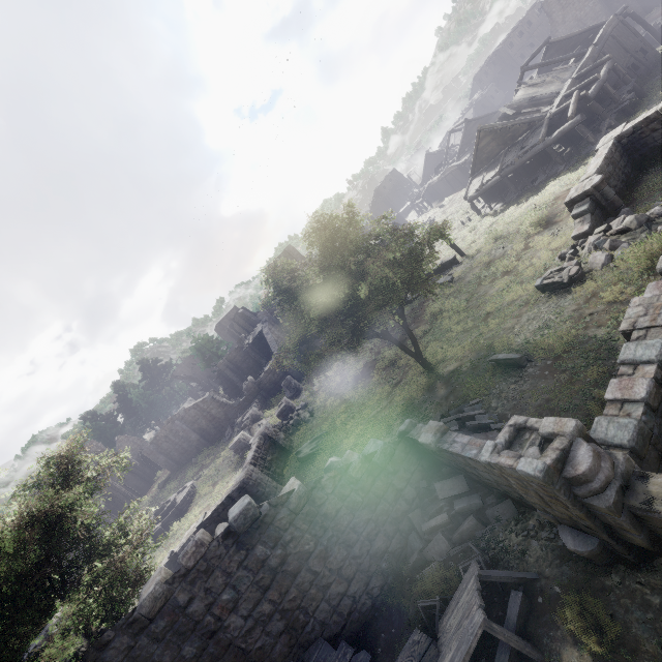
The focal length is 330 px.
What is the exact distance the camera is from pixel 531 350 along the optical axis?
12188 mm

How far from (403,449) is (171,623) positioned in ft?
23.9

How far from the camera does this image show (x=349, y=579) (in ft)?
29.9

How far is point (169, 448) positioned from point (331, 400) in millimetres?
26714

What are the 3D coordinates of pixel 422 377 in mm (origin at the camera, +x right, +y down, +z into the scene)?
(4775, 2401, 17266)

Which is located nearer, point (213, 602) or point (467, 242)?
point (213, 602)

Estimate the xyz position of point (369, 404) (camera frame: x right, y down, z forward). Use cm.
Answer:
(228, 435, 1947)

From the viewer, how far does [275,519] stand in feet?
28.8

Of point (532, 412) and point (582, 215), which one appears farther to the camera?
point (582, 215)

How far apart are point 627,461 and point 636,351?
3.80m

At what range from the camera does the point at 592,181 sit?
629 inches

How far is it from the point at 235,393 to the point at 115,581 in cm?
4043

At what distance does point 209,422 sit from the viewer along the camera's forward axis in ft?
128

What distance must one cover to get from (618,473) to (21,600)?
1477cm

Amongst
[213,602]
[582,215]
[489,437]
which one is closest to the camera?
[213,602]

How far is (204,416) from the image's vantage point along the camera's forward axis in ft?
127

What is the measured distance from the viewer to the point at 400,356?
2175 cm

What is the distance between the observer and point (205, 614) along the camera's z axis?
794cm

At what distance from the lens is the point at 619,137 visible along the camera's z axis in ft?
56.9

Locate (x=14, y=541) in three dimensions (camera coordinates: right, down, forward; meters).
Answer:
(-7.89, 5.26, 8.27)

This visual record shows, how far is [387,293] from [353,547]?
10.1 metres

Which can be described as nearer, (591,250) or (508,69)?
(591,250)

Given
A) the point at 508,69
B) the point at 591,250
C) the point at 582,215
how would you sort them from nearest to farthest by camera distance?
the point at 591,250 < the point at 582,215 < the point at 508,69
